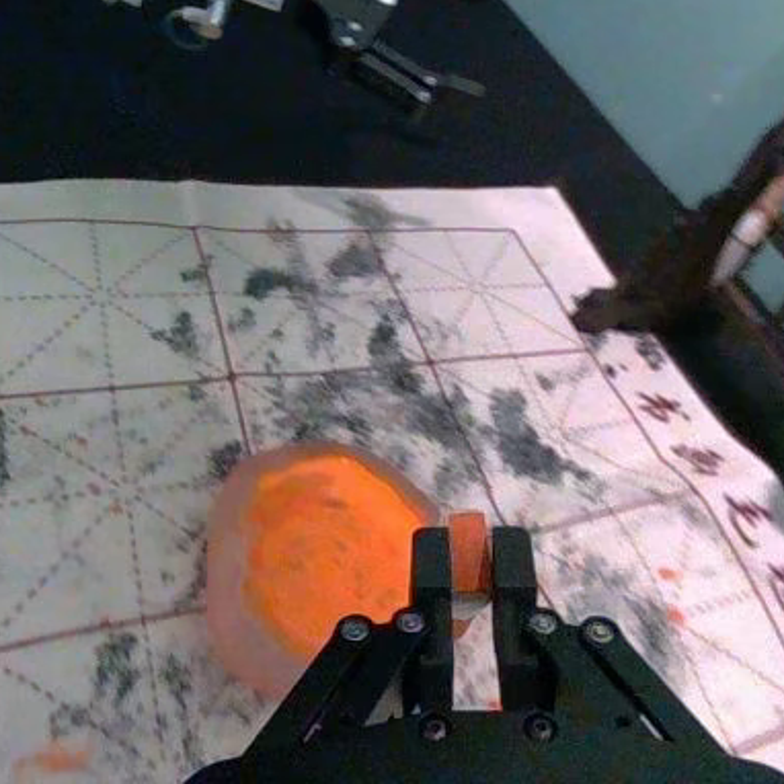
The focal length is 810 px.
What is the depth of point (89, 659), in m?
0.256
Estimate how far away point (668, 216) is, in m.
0.575
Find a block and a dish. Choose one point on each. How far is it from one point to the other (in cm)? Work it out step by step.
Block: at (468, 553), depth ≈ 15.5 cm
Dish: at (237, 626), depth ≈ 26.4 cm
Offset across the image ≈ 9.3 cm
Depth offset = 26.4 − 15.5 = 10.9 cm
Straight-line distance = √(offset across the image² + depth offset²) = √(9.3² + 10.9²) = 14.3 cm
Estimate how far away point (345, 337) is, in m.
0.395
